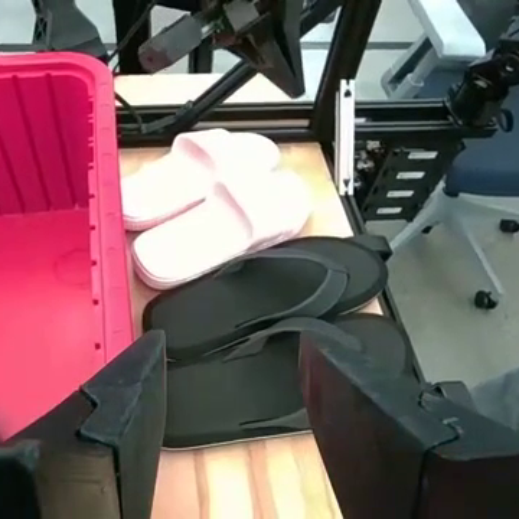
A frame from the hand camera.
distance, fingertips to the black flip-flop near (234, 389) - 0.36 m
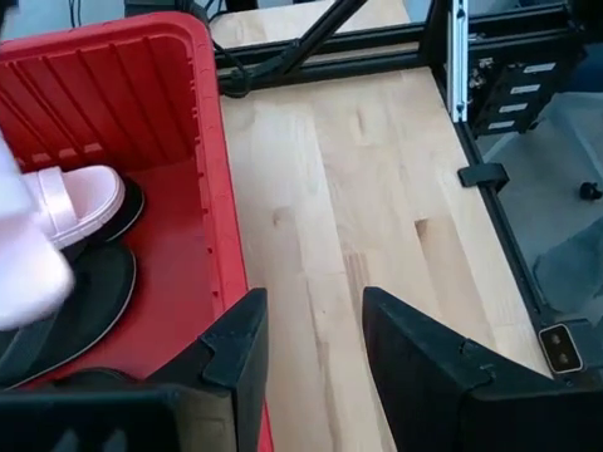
distance, fingertips to the flip-flop near (89, 200) - 0.41 m
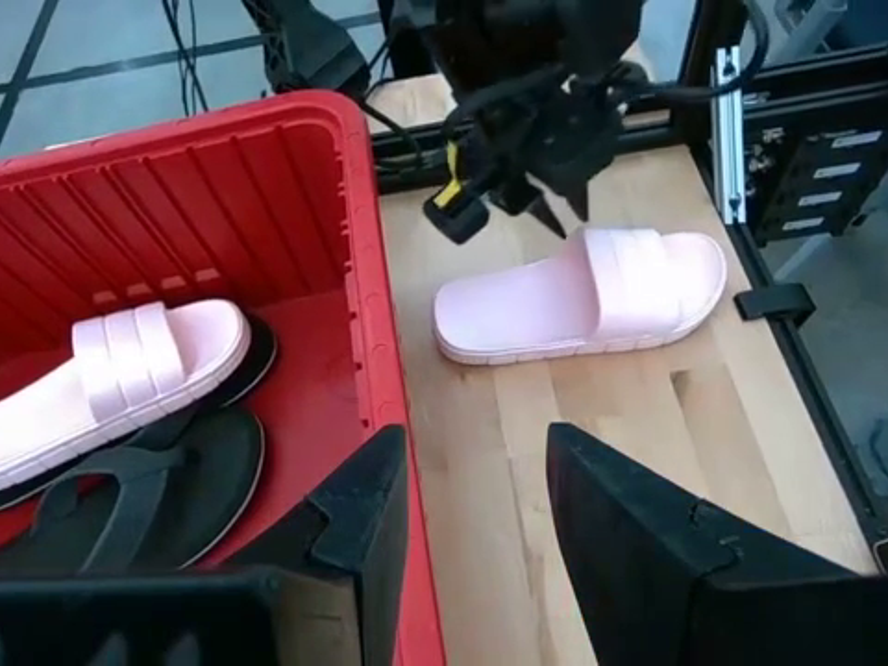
distance, fingertips to the black flip-flop near (252, 370) - 0.43 m
